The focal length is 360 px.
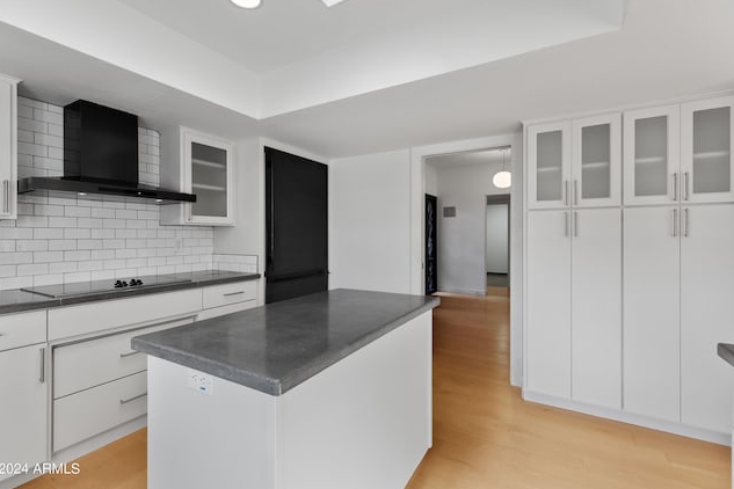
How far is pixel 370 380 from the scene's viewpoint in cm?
145

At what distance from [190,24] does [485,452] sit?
3.06 metres

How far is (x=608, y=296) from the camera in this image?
2.54 metres

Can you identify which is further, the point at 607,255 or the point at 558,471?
the point at 607,255

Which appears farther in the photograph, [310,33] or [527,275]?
[527,275]

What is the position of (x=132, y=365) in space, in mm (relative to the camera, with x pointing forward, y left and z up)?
(2311, 1515, -784)

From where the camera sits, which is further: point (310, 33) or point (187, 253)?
point (187, 253)

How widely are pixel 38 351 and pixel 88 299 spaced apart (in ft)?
1.07

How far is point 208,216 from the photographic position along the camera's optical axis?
125 inches

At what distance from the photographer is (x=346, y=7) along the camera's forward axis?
1.94 metres

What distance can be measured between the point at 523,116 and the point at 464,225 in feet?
16.6

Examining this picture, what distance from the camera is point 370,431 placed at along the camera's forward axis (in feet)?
4.75

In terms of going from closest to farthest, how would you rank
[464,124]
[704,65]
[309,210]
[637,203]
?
[704,65]
[637,203]
[464,124]
[309,210]

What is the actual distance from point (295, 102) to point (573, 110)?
2.01 m

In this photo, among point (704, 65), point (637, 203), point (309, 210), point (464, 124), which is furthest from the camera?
point (309, 210)

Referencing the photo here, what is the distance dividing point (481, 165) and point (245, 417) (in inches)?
283

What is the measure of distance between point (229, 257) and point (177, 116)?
1.34 meters

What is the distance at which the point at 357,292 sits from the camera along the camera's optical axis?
227 centimetres

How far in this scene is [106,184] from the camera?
232 cm

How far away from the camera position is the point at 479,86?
2.16 metres

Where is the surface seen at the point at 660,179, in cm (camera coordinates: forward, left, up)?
(239, -197, 44)

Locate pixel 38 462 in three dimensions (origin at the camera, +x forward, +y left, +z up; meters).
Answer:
(1.89, 1.73, -1.15)

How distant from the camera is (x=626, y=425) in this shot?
2462 millimetres
